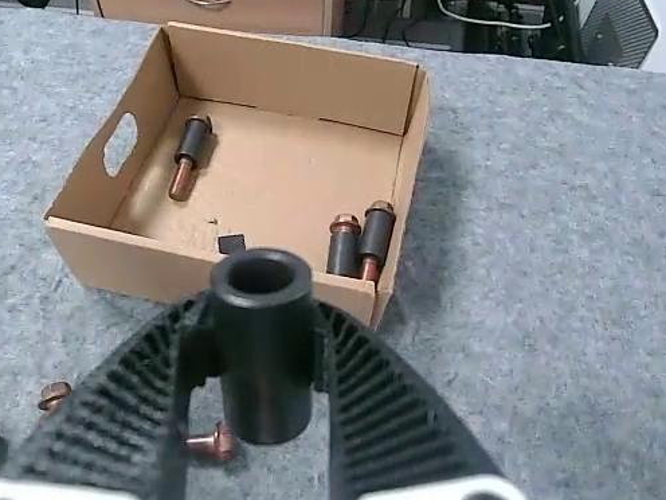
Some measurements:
### Find the distance between the point at (308, 437) and the camera. Tell me briefly.
The point at (308, 437) sits about 331 mm away.

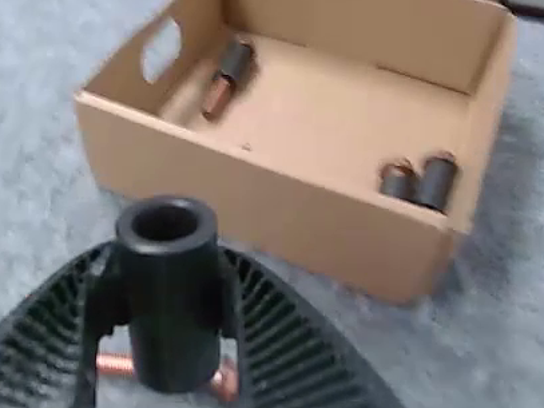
### Find the distance between the box @ (325, 213) and the camera. Tell me briefly.
The box @ (325, 213) sits about 281 mm away.

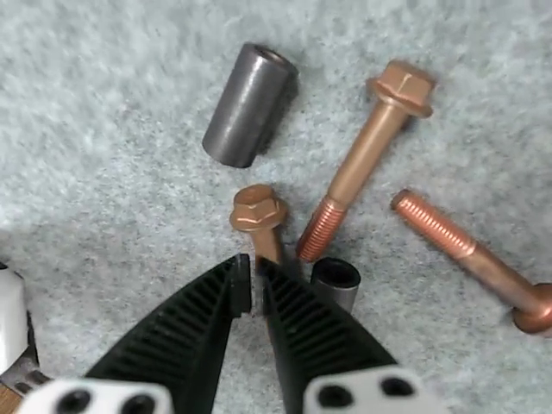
### Find the distance between the loose sleeve @ (250, 104) and the camera. Tell me briefly.
The loose sleeve @ (250, 104) sits about 113 mm away.

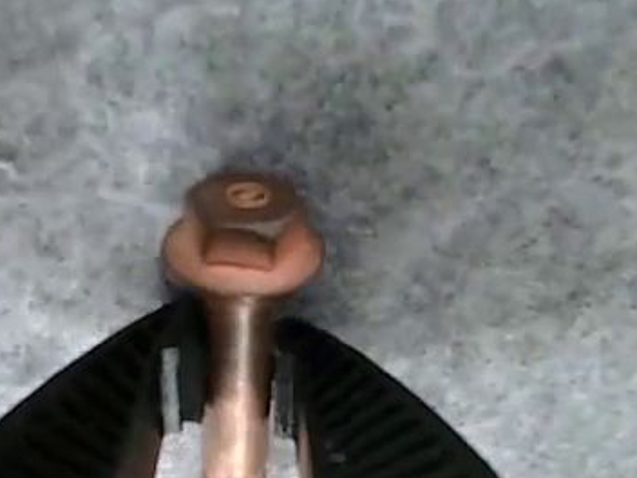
### Find the distance between the point at (172, 460) and the camera. Tell me briefly.
The point at (172, 460) sits about 139 mm away.

